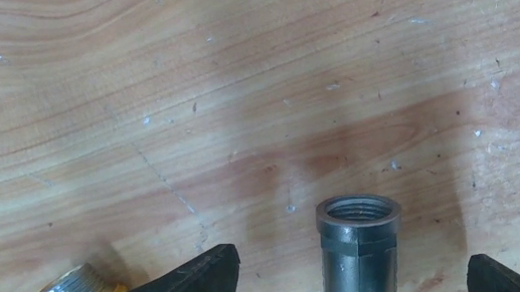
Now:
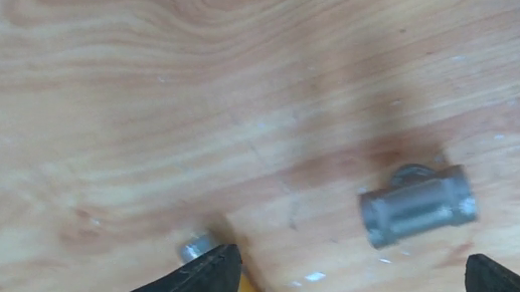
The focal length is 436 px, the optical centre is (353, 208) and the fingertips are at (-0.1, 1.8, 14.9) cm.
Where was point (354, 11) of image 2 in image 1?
out of view
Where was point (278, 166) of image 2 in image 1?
[176, 176]
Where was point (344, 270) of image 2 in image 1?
out of view
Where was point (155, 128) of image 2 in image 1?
[0, 127]
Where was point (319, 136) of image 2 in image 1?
[229, 136]
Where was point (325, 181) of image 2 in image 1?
[241, 196]
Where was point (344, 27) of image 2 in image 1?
out of view
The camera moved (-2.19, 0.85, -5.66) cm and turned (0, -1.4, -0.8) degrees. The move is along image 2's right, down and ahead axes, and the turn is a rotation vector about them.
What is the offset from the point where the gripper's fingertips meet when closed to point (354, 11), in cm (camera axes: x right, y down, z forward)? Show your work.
In image 1: out of view, so can't triangulate
Depth ≈ 18.3 cm
Right of the camera = (x - centre x) * depth / focal length = (354 - 353) * 18.3 / 436 = 0.0 cm
Down from the camera = (y - centre y) * depth / focal length = (11 - 208) * 18.3 / 436 = -8.3 cm
Offset = (right, down, depth) - fingertips = (0.0, -8.3, 18.3) - (-0.1, 1.8, 14.9) = (0.1, -10.1, 3.4) cm
Is that point where the fingertips would close? no
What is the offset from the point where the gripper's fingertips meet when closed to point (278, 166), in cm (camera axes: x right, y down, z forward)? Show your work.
In image 1: (176, 176)
Lens distortion: small
Corrected for the turn = (176, 176) rotated by (0, 1.4, 0.8) degrees = (189, 174)
Shift in x = 189 - 278 = -89 px
Pixels from centre = 189 - 353 = -164 px
Depth = (focal length * move right - pixels from centre * move ahead) / shift = (436 * (-2.19) - (-164) * (-5.66)) / (-89) = (-954.84 - 928.24) / (-89) = -1883.08 / (-89) = 21.2 cm
Right of the camera = (x - centre x) * depth / focal length = (278 - 353) * 21.2 / 436 = -3.6 cm
Down from the camera = (y - centre y) * depth / focal length = (166 - 208) * 21.2 / 436 = -2.0 cm
Offset = (right, down, depth) - fingertips = (-3.6, -2.0, 21.2) - (-0.1, 1.8, 14.9) = (-3.5, -3.8, 6.3) cm
Is that point where the fingertips would close? no
